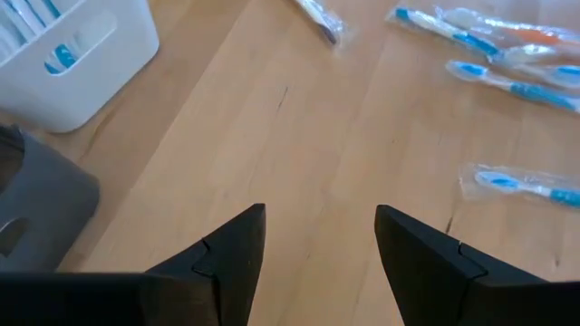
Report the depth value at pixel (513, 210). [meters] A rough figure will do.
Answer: Somewhere near 0.24 meters.
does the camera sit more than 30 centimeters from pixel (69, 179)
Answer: No
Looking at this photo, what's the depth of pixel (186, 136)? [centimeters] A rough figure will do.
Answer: Roughly 24 centimeters.
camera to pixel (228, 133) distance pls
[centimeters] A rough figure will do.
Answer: It's roughly 24 centimeters from the lens.
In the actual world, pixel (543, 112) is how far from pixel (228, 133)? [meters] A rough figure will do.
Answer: Around 0.29 meters.
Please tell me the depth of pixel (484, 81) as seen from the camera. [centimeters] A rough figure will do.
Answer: The camera is 28 centimeters from pixel (484, 81).
